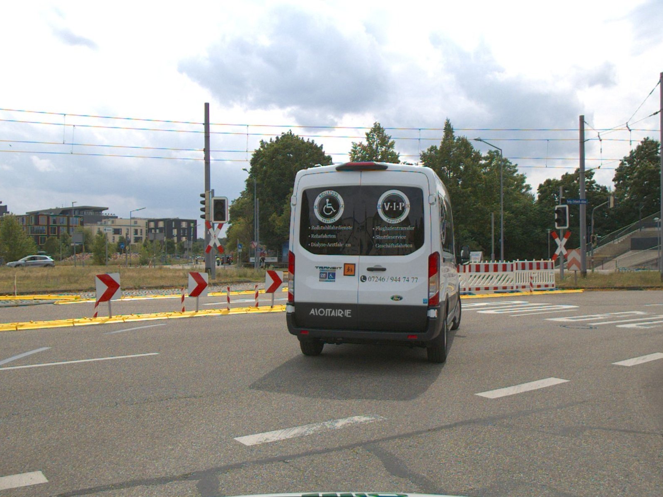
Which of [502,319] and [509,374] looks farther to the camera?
[502,319]

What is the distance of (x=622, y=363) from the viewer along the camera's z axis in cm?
887

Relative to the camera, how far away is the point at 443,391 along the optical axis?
7.20 meters

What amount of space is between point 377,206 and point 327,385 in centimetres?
208

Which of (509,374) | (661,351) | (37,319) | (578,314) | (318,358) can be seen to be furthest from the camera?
(578,314)

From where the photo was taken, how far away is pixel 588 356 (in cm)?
934

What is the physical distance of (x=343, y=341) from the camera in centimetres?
903

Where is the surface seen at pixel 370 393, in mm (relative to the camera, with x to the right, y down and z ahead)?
(407, 1458, 7066)

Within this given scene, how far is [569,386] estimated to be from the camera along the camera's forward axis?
750 centimetres

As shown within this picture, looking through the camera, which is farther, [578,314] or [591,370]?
[578,314]

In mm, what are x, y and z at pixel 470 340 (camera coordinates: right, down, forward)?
(2246, 1409, 10832)

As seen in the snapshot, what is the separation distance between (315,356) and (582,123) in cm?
3254

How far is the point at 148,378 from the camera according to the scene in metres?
7.55

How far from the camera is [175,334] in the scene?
1111 centimetres

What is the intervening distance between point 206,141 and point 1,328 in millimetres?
24339

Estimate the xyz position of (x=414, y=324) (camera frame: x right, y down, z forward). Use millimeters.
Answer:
(975, 853, 7870)

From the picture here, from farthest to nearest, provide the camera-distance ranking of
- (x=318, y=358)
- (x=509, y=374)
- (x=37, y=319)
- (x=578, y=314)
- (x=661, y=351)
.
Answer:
(x=578, y=314), (x=37, y=319), (x=661, y=351), (x=318, y=358), (x=509, y=374)

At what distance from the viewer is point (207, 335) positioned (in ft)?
36.7

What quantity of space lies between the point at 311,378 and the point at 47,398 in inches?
111

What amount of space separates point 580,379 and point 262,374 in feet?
12.2

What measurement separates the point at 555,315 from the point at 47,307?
38.9 ft

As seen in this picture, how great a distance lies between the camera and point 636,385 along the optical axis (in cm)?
756
